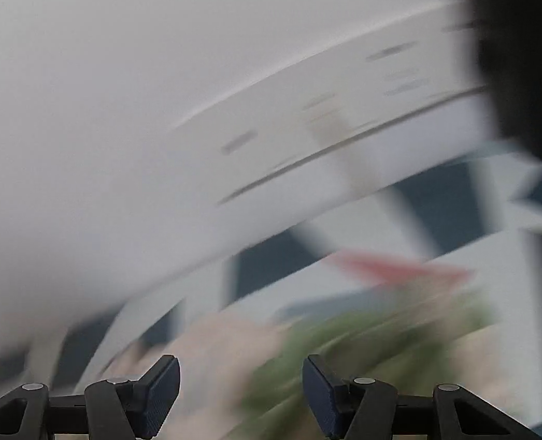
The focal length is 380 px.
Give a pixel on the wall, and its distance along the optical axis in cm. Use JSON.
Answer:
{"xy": [51, 66], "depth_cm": 29.7}

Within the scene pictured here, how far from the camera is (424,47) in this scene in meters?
0.32

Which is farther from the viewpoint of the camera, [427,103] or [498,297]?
[427,103]

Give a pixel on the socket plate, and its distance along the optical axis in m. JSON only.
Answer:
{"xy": [336, 118], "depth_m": 0.351}

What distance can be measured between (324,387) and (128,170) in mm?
328

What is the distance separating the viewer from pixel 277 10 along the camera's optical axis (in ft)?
0.98

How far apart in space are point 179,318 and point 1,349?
0.38 metres

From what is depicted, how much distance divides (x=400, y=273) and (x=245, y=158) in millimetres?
177

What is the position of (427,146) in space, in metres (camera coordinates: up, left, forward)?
(0.077, -0.159, 0.369)

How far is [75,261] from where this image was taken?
0.42 m

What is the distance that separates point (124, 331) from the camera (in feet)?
1.32

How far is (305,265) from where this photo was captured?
1.141ft

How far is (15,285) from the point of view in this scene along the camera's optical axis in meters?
0.43

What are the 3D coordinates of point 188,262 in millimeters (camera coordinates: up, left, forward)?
(-46, 91, 425)

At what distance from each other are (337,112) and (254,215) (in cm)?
13.4

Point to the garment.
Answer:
(362, 351)

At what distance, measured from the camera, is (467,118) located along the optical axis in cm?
35.3

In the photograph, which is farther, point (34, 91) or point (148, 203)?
point (148, 203)

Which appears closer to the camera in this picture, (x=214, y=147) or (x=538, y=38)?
(x=538, y=38)

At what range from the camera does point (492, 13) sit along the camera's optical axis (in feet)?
0.76
